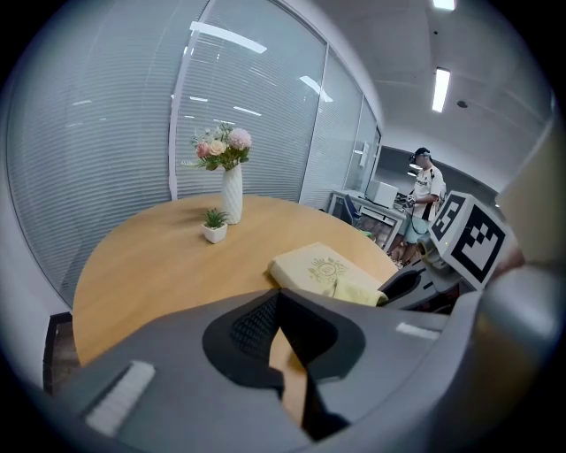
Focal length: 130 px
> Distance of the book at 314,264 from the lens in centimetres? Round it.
26
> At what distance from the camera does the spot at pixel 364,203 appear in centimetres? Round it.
148
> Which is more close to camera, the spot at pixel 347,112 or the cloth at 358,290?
cloth at 358,290
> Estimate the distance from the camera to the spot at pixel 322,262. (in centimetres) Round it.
27
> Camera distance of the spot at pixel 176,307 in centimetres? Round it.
16
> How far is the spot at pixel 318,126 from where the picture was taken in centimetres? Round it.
109
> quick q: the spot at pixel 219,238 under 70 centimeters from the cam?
Yep.
